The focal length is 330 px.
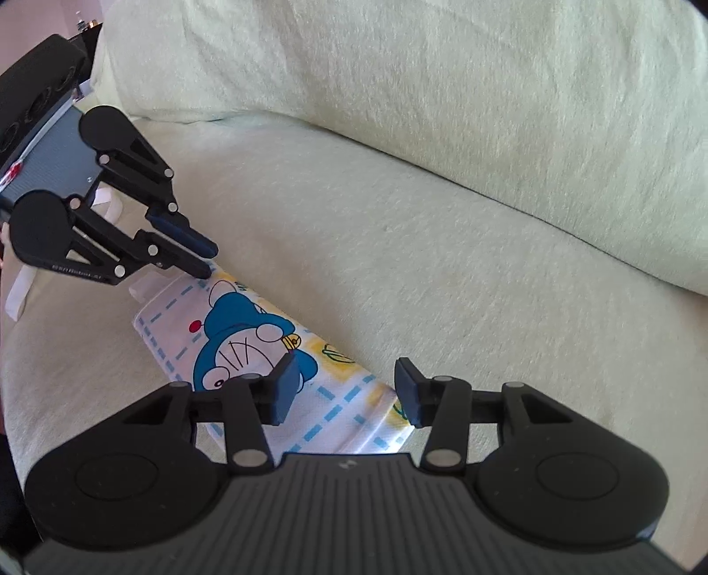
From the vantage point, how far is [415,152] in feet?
1.097

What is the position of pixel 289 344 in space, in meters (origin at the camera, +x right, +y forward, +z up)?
(-0.033, 0.189, -0.036)

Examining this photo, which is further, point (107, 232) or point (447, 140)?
point (447, 140)

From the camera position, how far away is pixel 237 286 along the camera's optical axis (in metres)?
0.223

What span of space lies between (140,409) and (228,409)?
2.5cm

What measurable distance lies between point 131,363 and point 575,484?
254mm

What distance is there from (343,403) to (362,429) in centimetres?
1.8

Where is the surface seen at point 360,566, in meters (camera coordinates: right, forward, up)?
(0.002, 0.033, -0.039)

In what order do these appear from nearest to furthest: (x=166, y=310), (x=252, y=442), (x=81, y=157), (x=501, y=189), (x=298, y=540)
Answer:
(x=298, y=540) → (x=252, y=442) → (x=81, y=157) → (x=166, y=310) → (x=501, y=189)

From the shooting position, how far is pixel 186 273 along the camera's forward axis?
237 millimetres

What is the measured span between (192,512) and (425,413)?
0.258ft

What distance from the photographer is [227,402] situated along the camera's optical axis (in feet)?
0.264

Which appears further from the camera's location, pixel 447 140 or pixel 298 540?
pixel 447 140

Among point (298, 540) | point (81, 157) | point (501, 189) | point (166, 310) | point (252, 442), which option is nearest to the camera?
point (298, 540)

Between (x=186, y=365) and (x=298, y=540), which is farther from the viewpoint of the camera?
(x=186, y=365)

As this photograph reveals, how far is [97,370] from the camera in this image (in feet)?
0.639

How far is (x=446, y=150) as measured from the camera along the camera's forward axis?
30.9 centimetres

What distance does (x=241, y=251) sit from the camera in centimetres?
27.0

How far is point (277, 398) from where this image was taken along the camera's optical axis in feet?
0.319

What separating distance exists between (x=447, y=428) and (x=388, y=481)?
0.024 m

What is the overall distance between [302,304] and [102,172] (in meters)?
0.162

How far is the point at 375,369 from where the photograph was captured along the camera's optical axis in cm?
19.0

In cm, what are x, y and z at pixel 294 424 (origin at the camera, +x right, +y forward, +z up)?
(-2.7, 16.0, -7.4)
